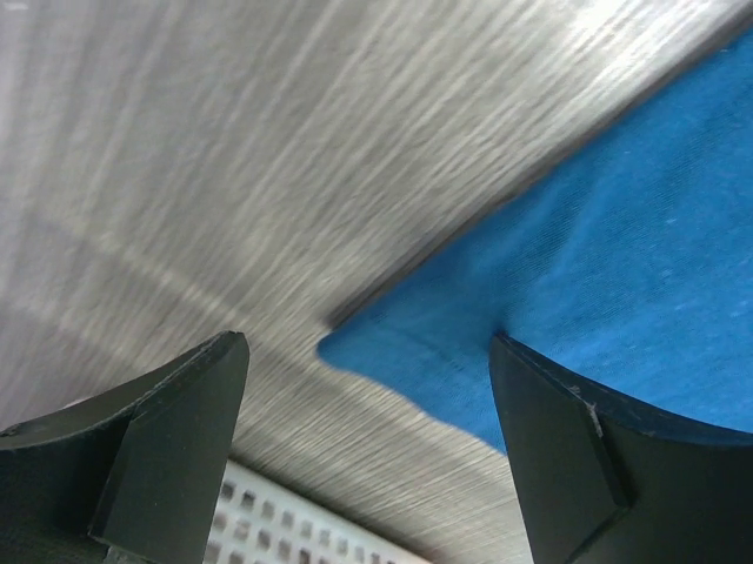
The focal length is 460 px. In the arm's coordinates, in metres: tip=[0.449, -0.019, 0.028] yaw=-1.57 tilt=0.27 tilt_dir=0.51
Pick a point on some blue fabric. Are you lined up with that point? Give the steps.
Blue fabric: at (615, 269)
Going straight down, the gripper lands at: (370, 327)
Offset right in the picture ≈ 0.071 m
Offset up in the picture ≈ 0.029 m
Picture right, in the arm's axes = (cos(yaw), sin(yaw)) = (cos(-1.57), sin(-1.57)) = (0.001, -1.000)
Picture up, in the arm's axes = (-sin(yaw), cos(yaw)) = (1.000, 0.001)
Move = offset right × picture right + offset up × picture up = 0.071 × (0.001, -1.000) + 0.029 × (1.000, 0.001) = (0.029, -0.071) m
New position = tip + move = (0.449, -0.019) + (0.029, -0.071) = (0.478, -0.090) m
Distance to move = √(0.029² + (-0.071)²) = 0.077 m
Lined up (within 0.02 m)? 0.077 ≥ 0.02, so no
